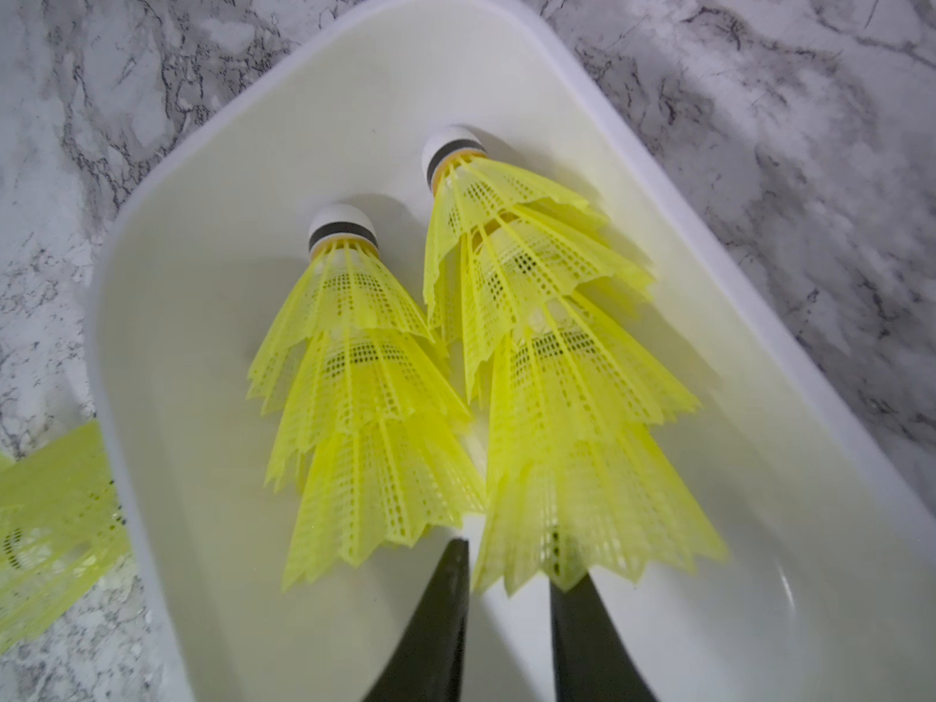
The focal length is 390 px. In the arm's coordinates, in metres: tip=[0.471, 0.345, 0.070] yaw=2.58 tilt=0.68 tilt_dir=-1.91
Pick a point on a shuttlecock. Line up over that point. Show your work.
Shuttlecock: at (42, 532)
Going straight down, the gripper lands at: (508, 565)
Error right in the image ≈ -0.179 m
Error up in the image ≈ -0.007 m (measured in the arm's xy plane; from this camera angle, the point appears above the landing spot)
Image right, in the arm's axes = (cos(yaw), sin(yaw)) = (cos(2.58), sin(2.58)) = (-0.846, 0.533)
Image up, in the arm's axes = (-sin(yaw), cos(yaw)) = (-0.533, -0.846)
Move = error right * image right + error up * image up = -0.179 * (-0.846, 0.533) + (-0.007) * (-0.533, -0.846) = (0.155, -0.089) m
Target = tip + move = (0.471, 0.345) + (0.155, -0.089) = (0.626, 0.256) m
Distance to move = sqrt(0.155^2 + (-0.089)^2) = 0.179 m
Lined up already (within 0.02 m)? 0.179 >= 0.02, so no
